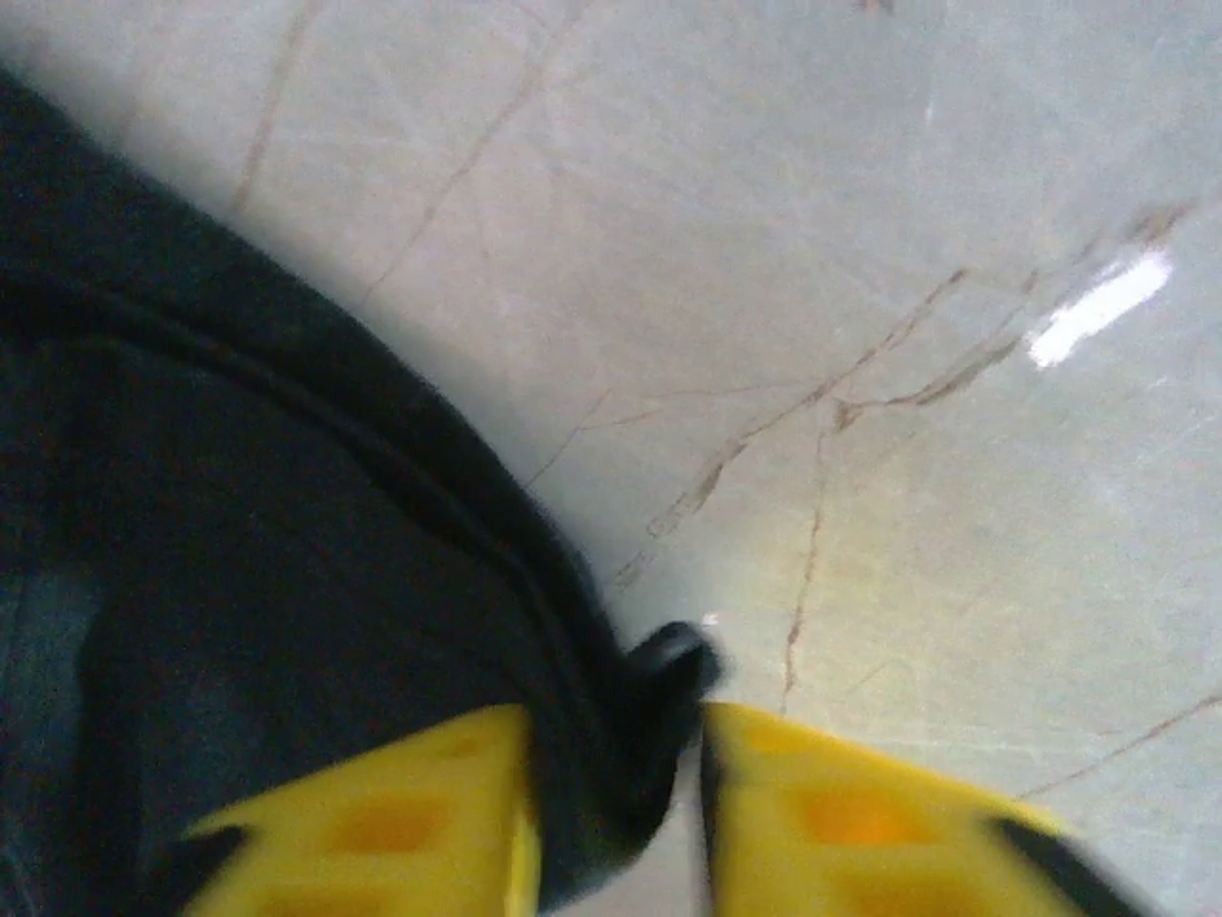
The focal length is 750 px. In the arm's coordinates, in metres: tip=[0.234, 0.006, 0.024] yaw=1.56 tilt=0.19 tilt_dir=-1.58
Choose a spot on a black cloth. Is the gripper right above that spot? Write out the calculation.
Black cloth: pixel (273, 564)
Spot straight below the gripper: (614, 744)
Gap right in the image ≈ -0.051 m
Gap up in the image ≈ 0.012 m
Image right, in the arm's axes = (cos(yaw), sin(yaw)) = (cos(1.56), sin(1.56)) = (0.011, 1.000)
Image up, in the arm's axes = (-sin(yaw), cos(yaw)) = (-1.000, 0.011)
Move = gap right · image right + gap up · image up = -0.051 · (0.011, 1.000) + 0.012 · (-1.000, 0.011) = (-0.013, -0.051) m
New position = tip + move = (0.234, 0.006) + (-0.013, -0.051) = (0.221, -0.045) m
Length of the move = √((-0.013)² + (-0.051)²) = 0.053 m
Lined up (within 0.02 m)? 0.053 ≥ 0.02, so no
